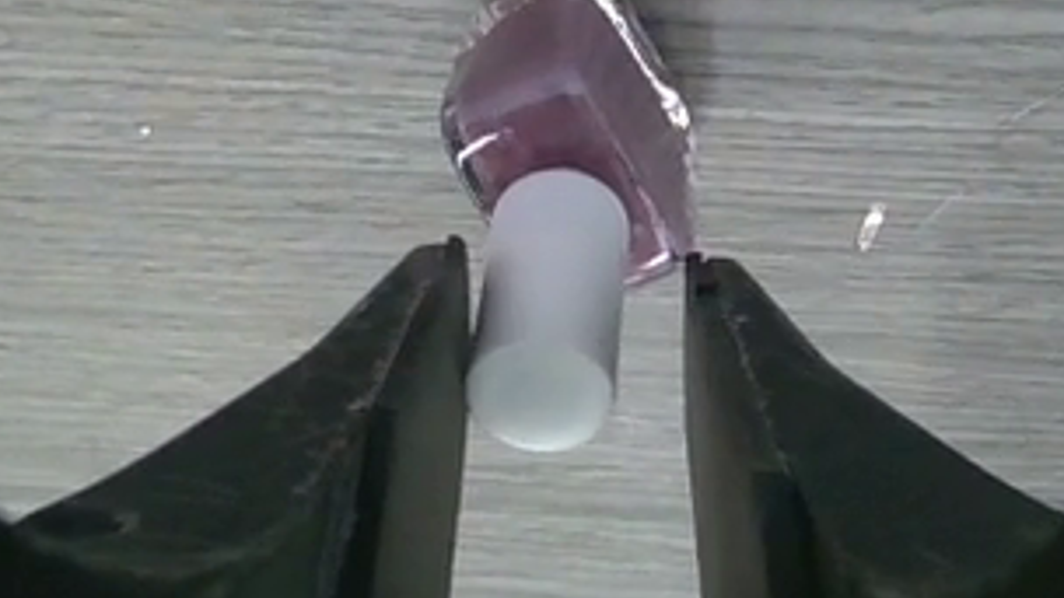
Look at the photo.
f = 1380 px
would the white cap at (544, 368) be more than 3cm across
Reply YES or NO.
NO
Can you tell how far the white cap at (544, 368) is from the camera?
I'd say 134mm.
